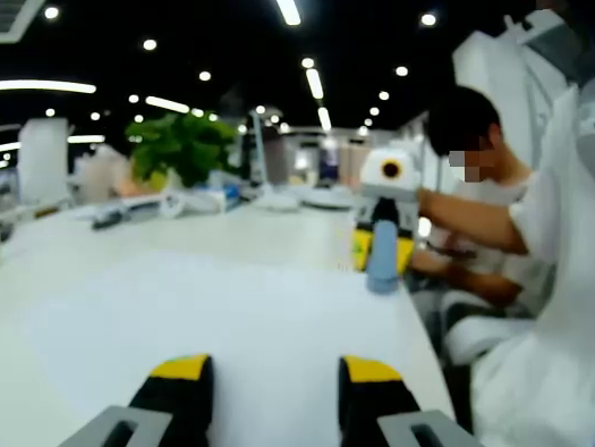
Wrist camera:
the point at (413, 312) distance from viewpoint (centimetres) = 17
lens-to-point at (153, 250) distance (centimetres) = 29
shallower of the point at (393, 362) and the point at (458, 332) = point at (393, 362)
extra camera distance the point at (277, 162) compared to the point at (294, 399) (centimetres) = 71
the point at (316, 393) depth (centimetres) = 10
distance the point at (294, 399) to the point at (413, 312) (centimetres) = 12
